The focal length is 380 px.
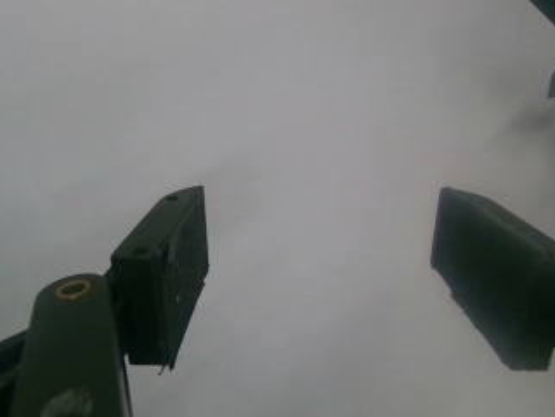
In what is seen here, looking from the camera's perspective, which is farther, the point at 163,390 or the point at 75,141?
the point at 75,141

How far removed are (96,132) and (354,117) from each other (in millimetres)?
160

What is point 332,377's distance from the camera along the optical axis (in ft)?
0.59

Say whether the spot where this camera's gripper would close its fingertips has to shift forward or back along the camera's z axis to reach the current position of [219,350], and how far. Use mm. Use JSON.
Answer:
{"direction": "forward", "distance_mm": 55}

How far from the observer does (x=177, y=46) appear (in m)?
0.23

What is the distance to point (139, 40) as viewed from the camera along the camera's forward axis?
218 mm

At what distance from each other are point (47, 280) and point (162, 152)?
0.08 m

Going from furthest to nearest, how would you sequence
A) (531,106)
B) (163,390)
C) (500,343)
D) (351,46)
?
(531,106)
(351,46)
(163,390)
(500,343)

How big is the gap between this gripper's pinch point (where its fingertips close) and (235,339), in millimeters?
88

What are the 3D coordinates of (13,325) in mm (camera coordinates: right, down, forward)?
(-101, 45, 143)

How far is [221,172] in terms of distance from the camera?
20.3cm

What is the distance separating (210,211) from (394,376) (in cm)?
12.6

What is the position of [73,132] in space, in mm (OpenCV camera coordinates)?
(-98, -36, 182)

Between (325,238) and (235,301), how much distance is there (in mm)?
63

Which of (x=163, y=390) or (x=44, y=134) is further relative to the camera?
(x=44, y=134)

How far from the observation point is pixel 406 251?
226 millimetres

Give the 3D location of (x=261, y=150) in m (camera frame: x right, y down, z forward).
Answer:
(-0.010, -0.034, 0.219)

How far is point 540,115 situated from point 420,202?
210mm

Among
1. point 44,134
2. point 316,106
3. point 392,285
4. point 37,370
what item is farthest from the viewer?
point 316,106

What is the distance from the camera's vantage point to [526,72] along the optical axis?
380mm

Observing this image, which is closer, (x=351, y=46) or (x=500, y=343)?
(x=500, y=343)

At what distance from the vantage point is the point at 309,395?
0.565ft

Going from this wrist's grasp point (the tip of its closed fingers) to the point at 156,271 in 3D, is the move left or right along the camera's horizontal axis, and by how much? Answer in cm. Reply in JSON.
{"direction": "left", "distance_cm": 3.4}

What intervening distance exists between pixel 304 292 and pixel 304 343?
0.080 feet

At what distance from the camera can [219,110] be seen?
0.720ft

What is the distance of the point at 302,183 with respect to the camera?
0.22m

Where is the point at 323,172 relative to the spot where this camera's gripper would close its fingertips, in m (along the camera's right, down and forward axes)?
(0.016, -0.024, 0.117)
